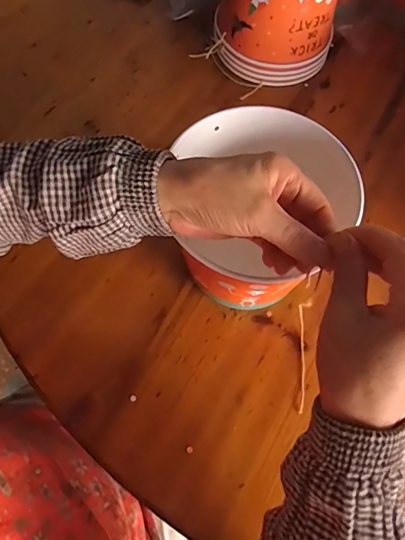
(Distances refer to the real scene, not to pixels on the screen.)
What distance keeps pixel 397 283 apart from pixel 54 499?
32.6 cm

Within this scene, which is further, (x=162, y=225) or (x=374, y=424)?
(x=162, y=225)

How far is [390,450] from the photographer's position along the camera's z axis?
0.707ft

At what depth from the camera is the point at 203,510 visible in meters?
0.351

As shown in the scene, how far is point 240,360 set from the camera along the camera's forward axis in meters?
0.401

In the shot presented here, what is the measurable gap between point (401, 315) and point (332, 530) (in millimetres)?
126

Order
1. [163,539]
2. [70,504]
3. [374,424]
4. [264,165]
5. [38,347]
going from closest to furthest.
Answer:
1. [374,424]
2. [264,165]
3. [70,504]
4. [38,347]
5. [163,539]

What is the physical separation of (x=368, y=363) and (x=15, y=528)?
0.261 meters

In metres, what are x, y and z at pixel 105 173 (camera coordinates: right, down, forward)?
(-0.058, -0.059, 0.241)

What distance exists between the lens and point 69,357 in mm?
404

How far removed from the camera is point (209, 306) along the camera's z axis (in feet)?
1.373

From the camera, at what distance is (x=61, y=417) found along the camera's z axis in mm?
389

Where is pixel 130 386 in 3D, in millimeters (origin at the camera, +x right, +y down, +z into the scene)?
(-68, 109, 392)

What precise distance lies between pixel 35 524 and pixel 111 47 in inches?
21.98

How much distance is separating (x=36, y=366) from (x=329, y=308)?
0.953 feet

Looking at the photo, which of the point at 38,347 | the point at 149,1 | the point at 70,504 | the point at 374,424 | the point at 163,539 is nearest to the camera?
the point at 374,424

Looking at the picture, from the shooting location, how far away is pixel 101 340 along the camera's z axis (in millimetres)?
410

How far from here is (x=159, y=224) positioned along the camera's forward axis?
0.856 feet

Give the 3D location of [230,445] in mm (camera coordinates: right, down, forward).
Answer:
(26, 156, 372)

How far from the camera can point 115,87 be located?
523mm

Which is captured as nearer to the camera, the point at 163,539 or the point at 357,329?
the point at 357,329

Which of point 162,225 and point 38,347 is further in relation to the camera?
point 38,347

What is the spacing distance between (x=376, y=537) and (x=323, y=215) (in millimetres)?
182
